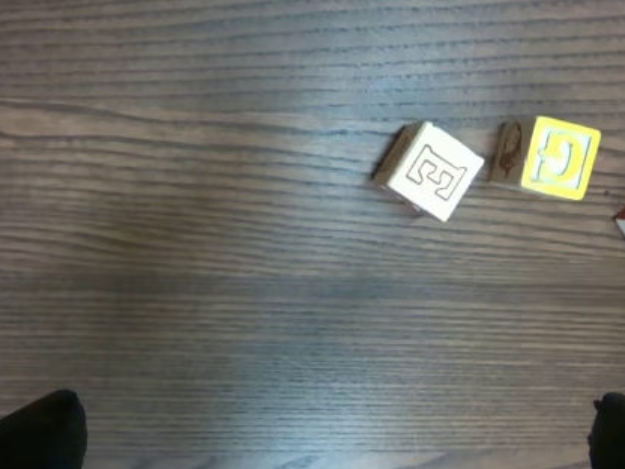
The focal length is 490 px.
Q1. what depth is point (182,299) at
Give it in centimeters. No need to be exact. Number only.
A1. 23

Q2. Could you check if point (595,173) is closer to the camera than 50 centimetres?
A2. Yes.

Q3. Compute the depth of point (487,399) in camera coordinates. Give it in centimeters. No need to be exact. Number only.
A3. 24

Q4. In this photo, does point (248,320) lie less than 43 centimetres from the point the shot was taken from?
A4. Yes.

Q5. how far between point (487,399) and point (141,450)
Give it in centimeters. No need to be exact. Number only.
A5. 17

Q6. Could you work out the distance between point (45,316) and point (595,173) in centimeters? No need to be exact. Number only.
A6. 27

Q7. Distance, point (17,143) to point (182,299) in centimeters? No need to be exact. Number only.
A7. 10

